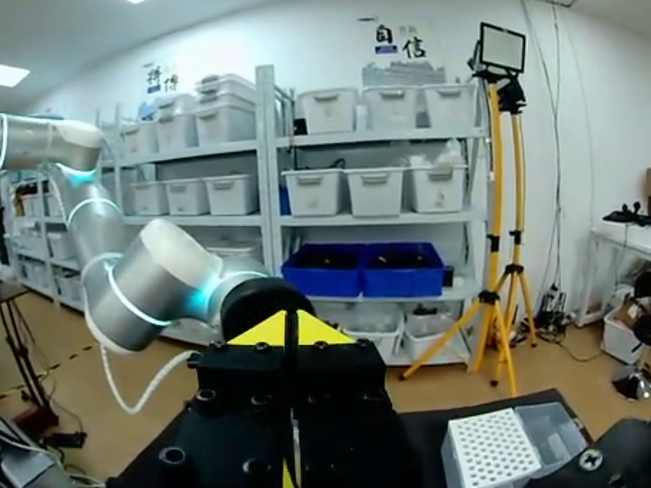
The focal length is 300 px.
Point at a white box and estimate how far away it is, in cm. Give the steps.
Pixel: (232, 192)
Edge pixels: (230, 175), (234, 215)
Span in pixels = √((234 − 230)² + (215 − 175)²) = 40 px
True span ≈ 23.2 cm
Depth = focal length × true span / span in pixels = 300 × 23.2 / 40 = 174.0 cm
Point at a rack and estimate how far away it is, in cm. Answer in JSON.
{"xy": [269, 149], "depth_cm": 159.3}
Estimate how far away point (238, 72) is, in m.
2.174
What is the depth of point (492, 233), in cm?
121.5
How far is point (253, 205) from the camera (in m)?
1.808
